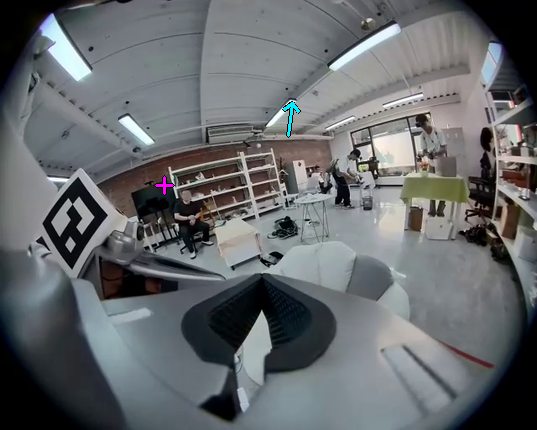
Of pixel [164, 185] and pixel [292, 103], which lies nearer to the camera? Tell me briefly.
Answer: Pixel [292, 103] sits closer.
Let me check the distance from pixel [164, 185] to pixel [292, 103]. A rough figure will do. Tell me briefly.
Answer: Close to 3.6 m.
